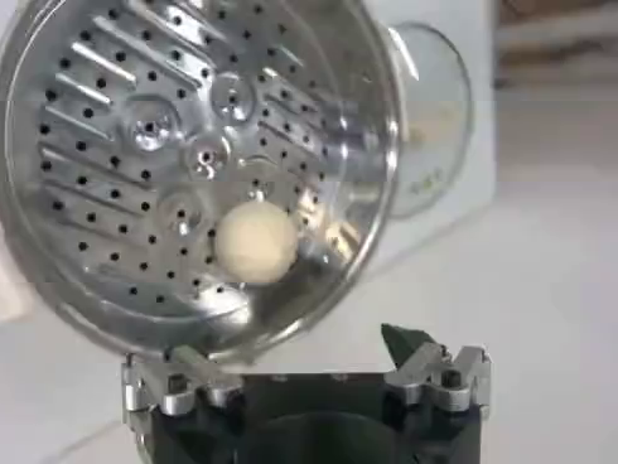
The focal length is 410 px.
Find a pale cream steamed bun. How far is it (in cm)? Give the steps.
Location: (256, 237)
Endpoints: (256, 201), (256, 283)
Apparent size = 283 - 201 = 82 px
Physical size ≈ 6.9 cm
Depth = focal length × physical size / apparent size = 410 × 6.9 / 82 = 34.5 cm
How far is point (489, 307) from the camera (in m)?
0.516
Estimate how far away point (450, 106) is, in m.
0.671
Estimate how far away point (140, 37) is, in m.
0.293
